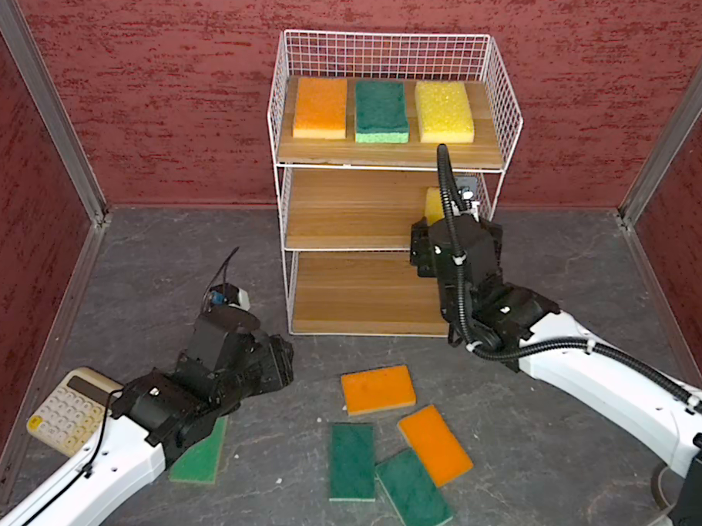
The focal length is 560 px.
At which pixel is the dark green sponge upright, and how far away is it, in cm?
(351, 448), 89.1 cm
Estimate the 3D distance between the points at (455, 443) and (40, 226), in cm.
84.8
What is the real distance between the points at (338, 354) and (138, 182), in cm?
60.5
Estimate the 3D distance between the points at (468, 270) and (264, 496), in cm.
50.5
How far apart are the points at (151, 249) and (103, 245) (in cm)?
12.7
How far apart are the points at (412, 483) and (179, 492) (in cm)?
35.9
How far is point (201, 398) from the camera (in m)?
0.590
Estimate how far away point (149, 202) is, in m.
1.281
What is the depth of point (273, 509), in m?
0.838
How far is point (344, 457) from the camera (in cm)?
87.6
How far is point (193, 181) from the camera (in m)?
1.229
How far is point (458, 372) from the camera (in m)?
0.994
